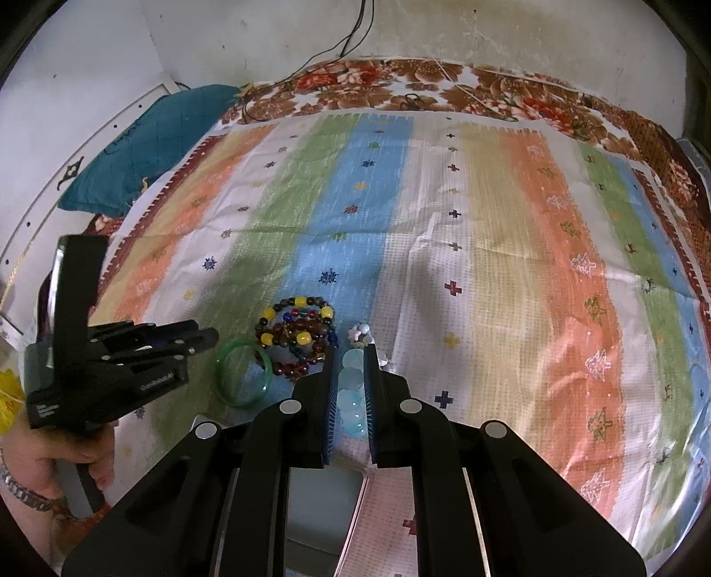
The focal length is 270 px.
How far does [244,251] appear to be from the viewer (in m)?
0.362

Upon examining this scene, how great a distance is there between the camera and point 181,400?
244 mm

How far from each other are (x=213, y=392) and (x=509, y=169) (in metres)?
0.535

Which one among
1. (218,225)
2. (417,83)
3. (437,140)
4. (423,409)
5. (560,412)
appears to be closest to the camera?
(423,409)

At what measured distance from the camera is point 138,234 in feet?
1.488

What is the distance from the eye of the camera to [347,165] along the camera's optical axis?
43.1 centimetres

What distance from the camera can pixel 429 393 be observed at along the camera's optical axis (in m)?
0.225

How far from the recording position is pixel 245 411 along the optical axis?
9.47 inches

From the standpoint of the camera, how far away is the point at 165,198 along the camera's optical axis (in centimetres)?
51.0

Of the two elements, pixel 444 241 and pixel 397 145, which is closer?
pixel 444 241

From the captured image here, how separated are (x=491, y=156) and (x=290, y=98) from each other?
0.610 meters

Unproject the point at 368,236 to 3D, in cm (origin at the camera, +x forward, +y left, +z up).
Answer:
(32.9, -1.7, 6.6)

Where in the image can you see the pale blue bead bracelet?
[348, 381]

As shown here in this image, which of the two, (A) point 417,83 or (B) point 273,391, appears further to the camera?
(A) point 417,83

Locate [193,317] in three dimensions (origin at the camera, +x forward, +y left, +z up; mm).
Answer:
(306, 207, -35)

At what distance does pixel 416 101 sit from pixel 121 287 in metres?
0.767

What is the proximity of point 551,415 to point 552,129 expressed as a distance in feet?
2.043

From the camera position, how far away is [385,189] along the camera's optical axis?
38.4 centimetres
